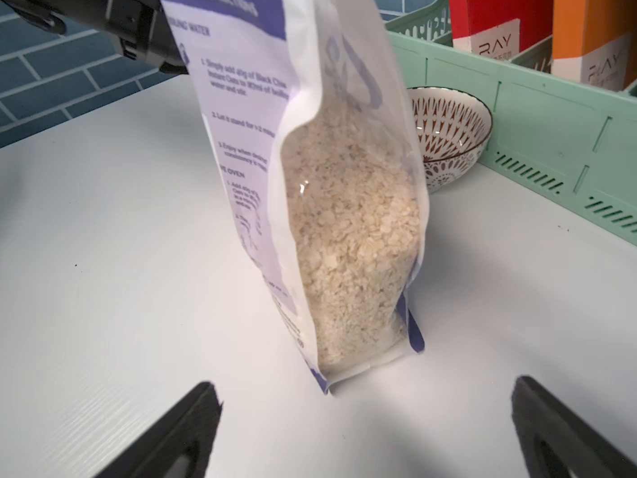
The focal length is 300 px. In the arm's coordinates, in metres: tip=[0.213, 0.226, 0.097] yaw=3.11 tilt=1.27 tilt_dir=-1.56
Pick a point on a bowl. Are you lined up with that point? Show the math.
Bowl: at (453, 119)
Going straight down, the gripper lands at: (379, 455)
Offset right in the picture ≈ 0.084 m
Offset up in the picture ≈ 0.244 m
Picture right, in the arm's axes = (cos(yaw), sin(yaw)) = (cos(3.11), sin(3.11)) = (-1.000, 0.032)
Picture up, in the arm's axes = (-sin(yaw), cos(yaw)) = (-0.032, -1.000)
Move = offset right × picture right + offset up × picture up = 0.084 × (-1.000, 0.032) + 0.244 × (-0.032, -1.000) = (-0.092, -0.241) m
Goal = tip + move = (0.213, 0.226) + (-0.092, -0.241) = (0.121, -0.015) m
Length of the move = √((-0.092)² + (-0.241)²) = 0.258 m
Lined up (within 0.02 m)? 0.258 ≥ 0.02, so no
